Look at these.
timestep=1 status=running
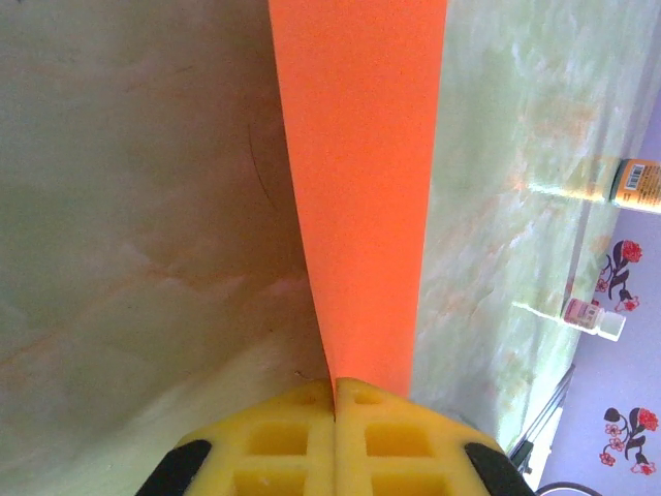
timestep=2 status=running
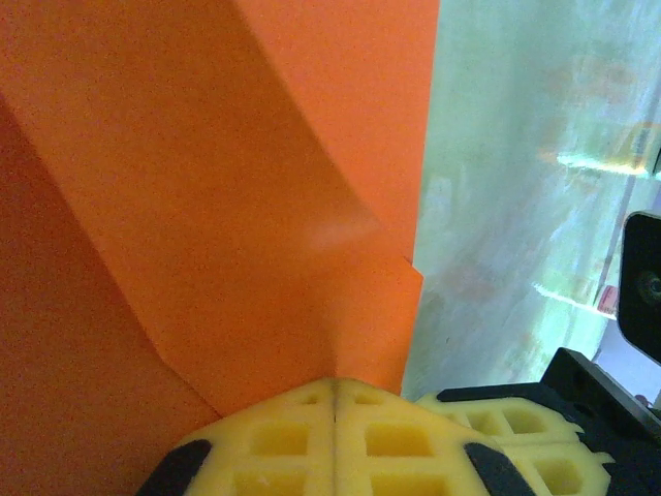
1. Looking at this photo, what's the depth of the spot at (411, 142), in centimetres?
8.7 cm.
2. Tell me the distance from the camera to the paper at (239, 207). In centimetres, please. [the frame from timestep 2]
6.0 cm.
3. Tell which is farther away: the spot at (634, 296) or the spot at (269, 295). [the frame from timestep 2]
The spot at (634, 296).
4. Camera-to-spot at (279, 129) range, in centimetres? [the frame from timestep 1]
9.4 cm.
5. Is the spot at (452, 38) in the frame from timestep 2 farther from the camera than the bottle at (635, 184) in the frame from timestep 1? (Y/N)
N.
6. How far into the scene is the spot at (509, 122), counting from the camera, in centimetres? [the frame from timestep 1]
18.8 cm.
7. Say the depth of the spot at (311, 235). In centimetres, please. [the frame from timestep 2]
7.2 cm.
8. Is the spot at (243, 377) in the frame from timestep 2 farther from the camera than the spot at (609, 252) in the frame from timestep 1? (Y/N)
N.
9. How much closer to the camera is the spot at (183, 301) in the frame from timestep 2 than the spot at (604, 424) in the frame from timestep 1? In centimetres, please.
55.8 cm.
